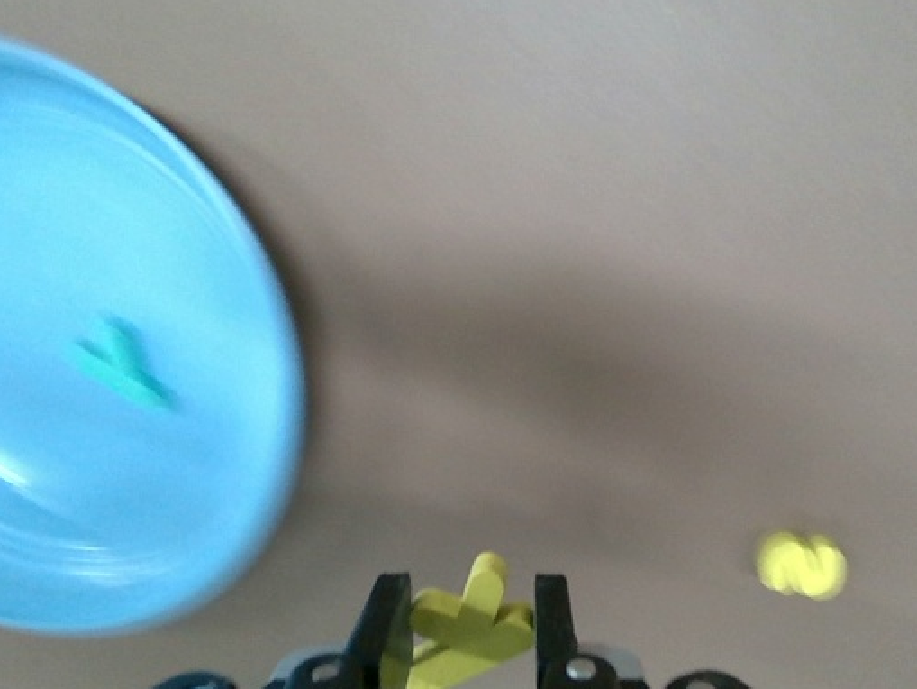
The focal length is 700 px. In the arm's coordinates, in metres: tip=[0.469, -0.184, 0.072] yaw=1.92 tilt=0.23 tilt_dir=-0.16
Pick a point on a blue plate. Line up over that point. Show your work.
Blue plate: at (40, 505)
Spot straight below the gripper: (469, 614)
Error right in the image: about -0.176 m
Error up in the image: about -0.019 m (measured parallel to the ground, though from here the point appears above the landing spot)
Image right, in the arm's axes = (cos(yaw), sin(yaw)) = (cos(1.92), sin(1.92)) = (-0.342, 0.940)
Image up, in the arm's axes = (-sin(yaw), cos(yaw)) = (-0.940, -0.342)
Move = error right * image right + error up * image up = -0.176 * (-0.342, 0.940) + (-0.019) * (-0.940, -0.342) = (0.078, -0.159) m
Goal = tip + move = (0.469, -0.184) + (0.078, -0.159) = (0.547, -0.343) m
Distance to move = sqrt(0.078^2 + (-0.159)^2) = 0.177 m
Lined up already (within 0.02 m)? 0.177 >= 0.02, so no
